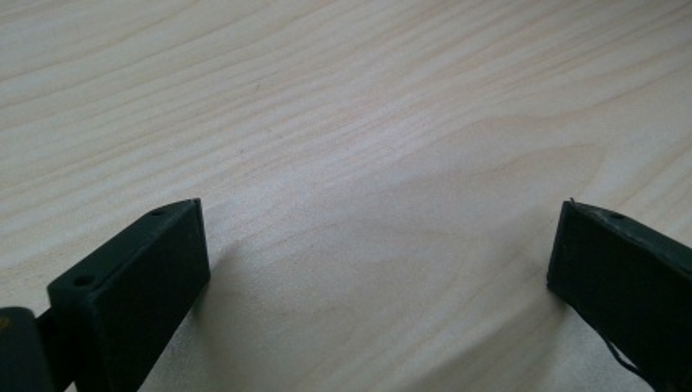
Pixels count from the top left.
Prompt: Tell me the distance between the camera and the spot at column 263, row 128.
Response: About 0.120 m.

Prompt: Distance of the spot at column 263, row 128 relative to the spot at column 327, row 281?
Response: My estimate is 0.057 m.

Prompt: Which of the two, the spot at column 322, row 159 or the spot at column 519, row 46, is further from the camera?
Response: The spot at column 519, row 46 is further away.

